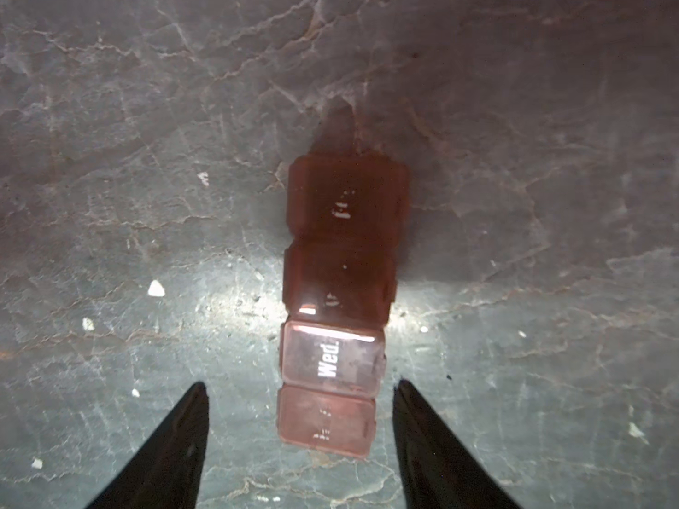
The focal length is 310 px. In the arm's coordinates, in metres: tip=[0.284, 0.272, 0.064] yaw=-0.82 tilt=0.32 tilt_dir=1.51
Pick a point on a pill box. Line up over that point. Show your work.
Pill box: pixel (332, 309)
Going straight down, the gripper lands at: (309, 349)
Offset right in the picture ≈ 0.009 m
Offset up in the picture ≈ 0.017 m
Picture right, in the arm's axes = (cos(yaw), sin(yaw)) = (cos(-0.82), sin(-0.82)) = (0.682, -0.731)
Picture up, in the arm's axes = (-sin(yaw), cos(yaw)) = (0.731, 0.682)
Move = offset right × picture right + offset up × picture up = 0.009 × (0.682, -0.731) + 0.017 × (0.731, 0.682) = (0.019, 0.005) m
Goal = tip + move = (0.284, 0.272) + (0.019, 0.005) = (0.303, 0.277) m
Distance to move = √(0.019² + 0.005²) = 0.01965 m
Already lined up (within 0.02 m)? 0.01965 < 0.02, so yes
